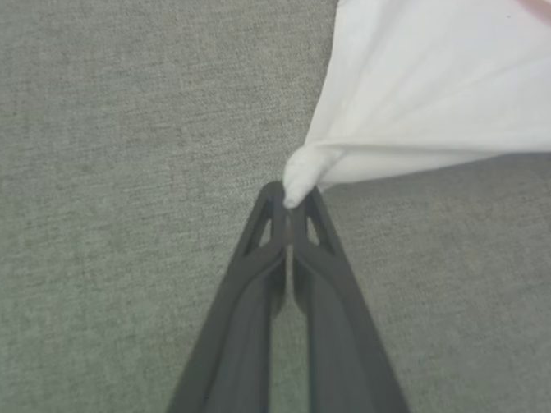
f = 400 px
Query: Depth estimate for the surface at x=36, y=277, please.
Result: 13.4 centimeters
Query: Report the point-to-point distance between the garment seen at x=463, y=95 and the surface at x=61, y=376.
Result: 16.5 centimeters
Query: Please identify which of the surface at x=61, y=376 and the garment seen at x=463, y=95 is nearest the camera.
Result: the surface at x=61, y=376
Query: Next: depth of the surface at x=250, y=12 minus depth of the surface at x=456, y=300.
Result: 3.3 centimeters
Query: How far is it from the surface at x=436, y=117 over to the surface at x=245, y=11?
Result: 9.2 centimeters
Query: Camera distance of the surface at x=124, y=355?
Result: 12.8 centimeters
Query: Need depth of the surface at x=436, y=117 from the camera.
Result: 14.4 centimeters
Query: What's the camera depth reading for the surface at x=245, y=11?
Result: 16.5 centimeters
